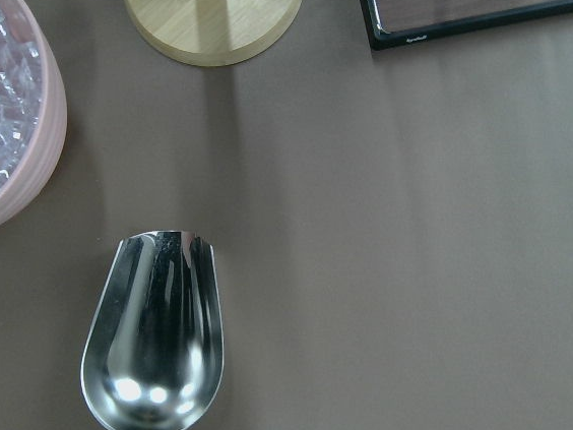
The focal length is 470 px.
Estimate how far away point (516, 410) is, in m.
0.338
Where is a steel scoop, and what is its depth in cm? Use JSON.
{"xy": [153, 340], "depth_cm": 33.0}
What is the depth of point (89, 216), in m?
0.370
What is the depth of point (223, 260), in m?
0.361
